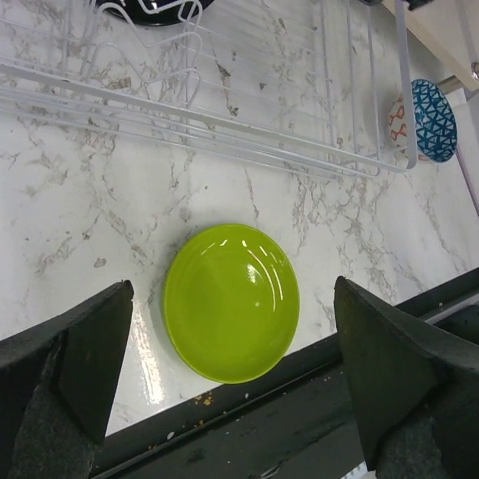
Identify the one nearer the gripper fingertips: the dish rack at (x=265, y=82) or the lime-green plate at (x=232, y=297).
A. the dish rack
B. the lime-green plate
-> B. the lime-green plate
